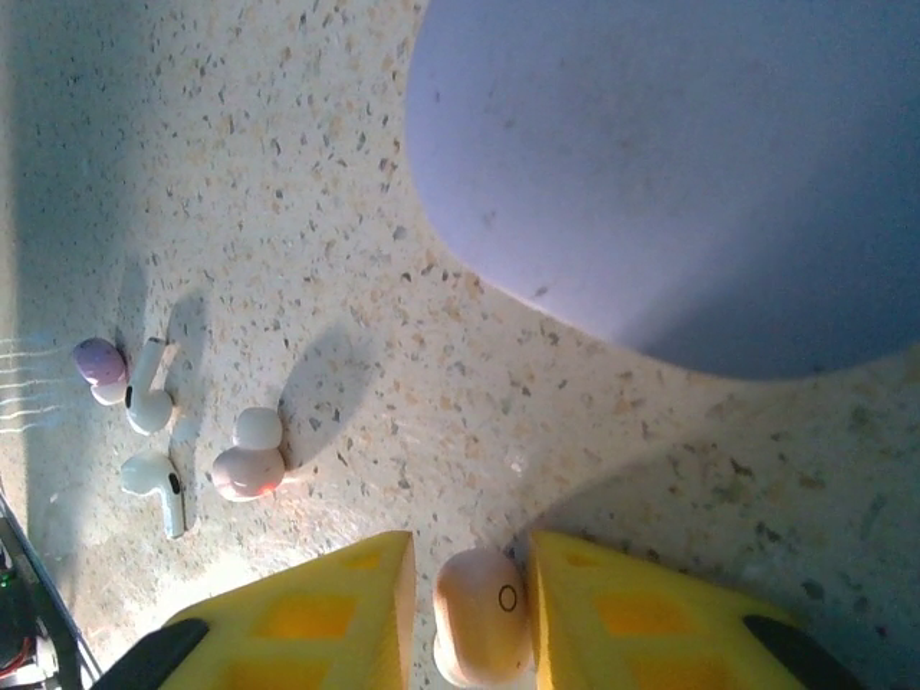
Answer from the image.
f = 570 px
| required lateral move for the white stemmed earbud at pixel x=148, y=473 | Left |
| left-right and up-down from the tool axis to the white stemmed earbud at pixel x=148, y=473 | 11.1 centimeters left, 5.2 centimeters down |
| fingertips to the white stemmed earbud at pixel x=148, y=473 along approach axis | 8.7 centimeters |
